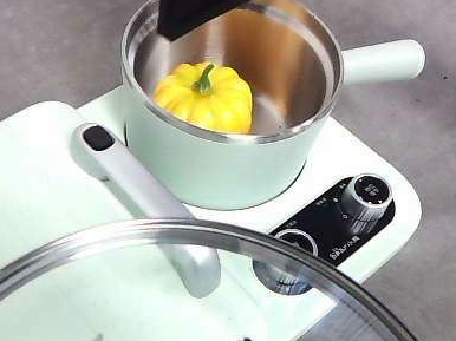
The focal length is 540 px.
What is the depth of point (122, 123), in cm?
44.5
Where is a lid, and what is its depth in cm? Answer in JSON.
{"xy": [105, 283], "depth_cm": 33.9}
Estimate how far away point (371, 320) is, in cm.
16.3
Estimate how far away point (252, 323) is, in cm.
33.6
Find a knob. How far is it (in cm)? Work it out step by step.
Position in the image: (367, 196)
Endpoints: (349, 221), (380, 179)
Apparent span = √((380 - 349)² + (221 - 179)²) = 52 px
Real span ≈ 4.1 cm
Depth = focal length · real span / apparent span = 540 · 4.1 / 52 = 42.6 cm
